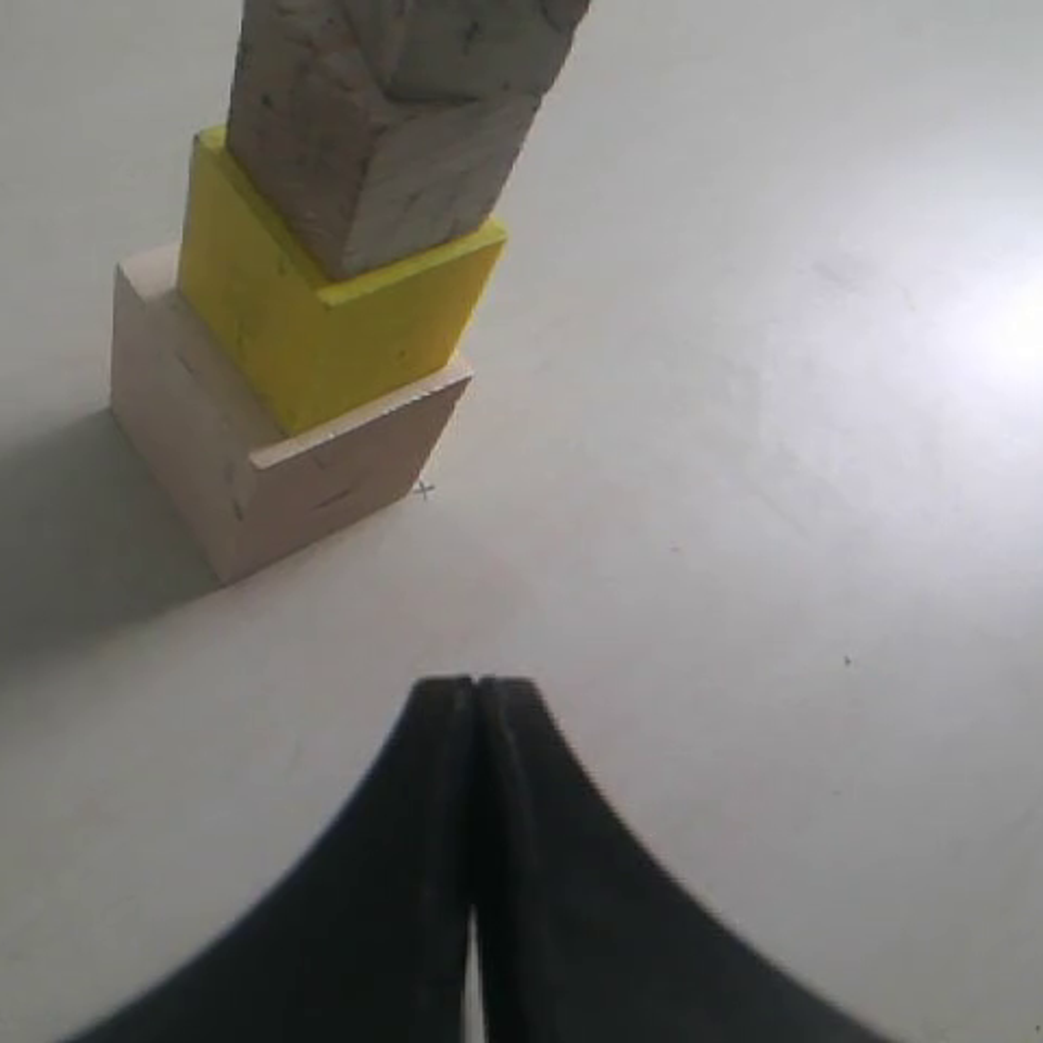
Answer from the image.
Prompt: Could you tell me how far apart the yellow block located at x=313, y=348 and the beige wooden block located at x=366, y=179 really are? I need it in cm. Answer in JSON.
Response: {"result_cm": 5.3}

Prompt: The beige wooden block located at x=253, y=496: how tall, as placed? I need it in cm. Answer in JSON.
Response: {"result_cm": 8.4}

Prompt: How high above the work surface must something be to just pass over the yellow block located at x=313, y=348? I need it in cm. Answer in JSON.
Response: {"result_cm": 14.4}

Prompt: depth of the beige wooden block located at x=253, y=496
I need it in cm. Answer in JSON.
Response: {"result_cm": 30.6}

